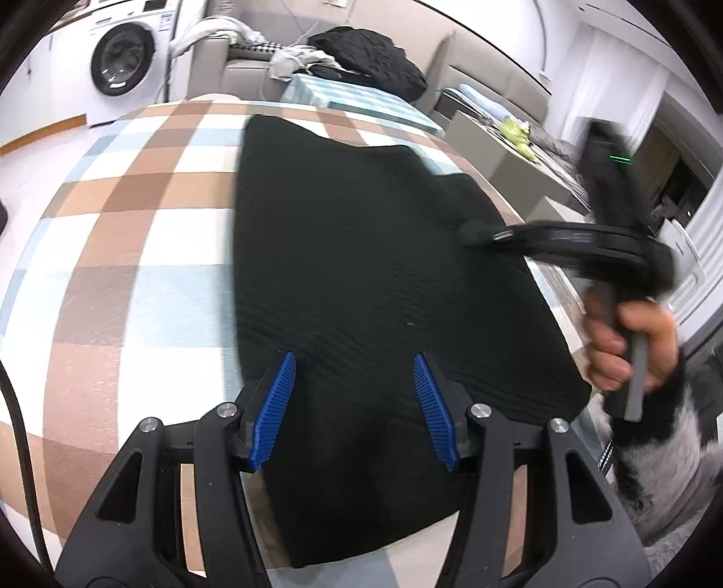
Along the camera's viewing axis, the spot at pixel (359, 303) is 18.6 cm out.
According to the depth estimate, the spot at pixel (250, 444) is 6.3 cm from the camera.
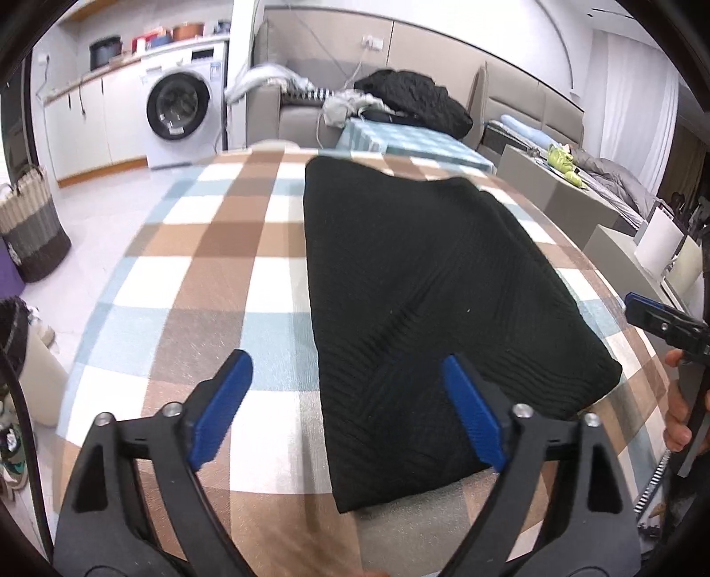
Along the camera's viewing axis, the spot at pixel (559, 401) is 14.5 cm out.
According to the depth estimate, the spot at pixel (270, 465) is 13.6 cm from the camera.
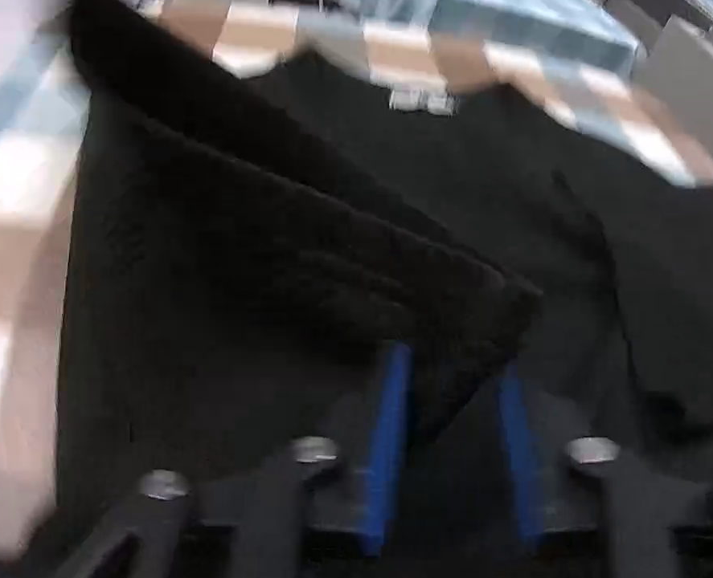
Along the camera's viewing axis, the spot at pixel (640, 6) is 204.6 cm out.
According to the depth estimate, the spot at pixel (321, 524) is 6.8 cm from the camera.
